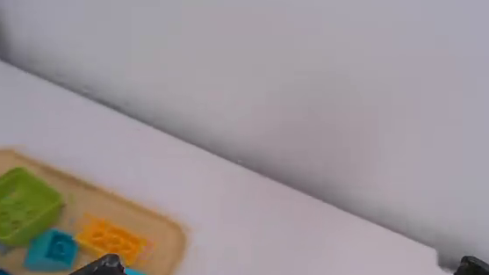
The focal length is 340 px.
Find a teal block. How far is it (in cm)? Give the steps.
Position in the image: (53, 250)
Endpoints: (47, 272), (57, 230)
Span in pixels = sqrt((57 - 47)^2 + (272 - 230)^2) = 43 px
Real span: about 4.0 cm
Depth = focal length * real span / span in pixels = 340 * 4.0 / 43 = 31.6 cm
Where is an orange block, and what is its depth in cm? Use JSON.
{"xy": [111, 240], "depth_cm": 35.8}
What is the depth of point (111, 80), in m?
0.509
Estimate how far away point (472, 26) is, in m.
0.344
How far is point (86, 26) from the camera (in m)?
0.463
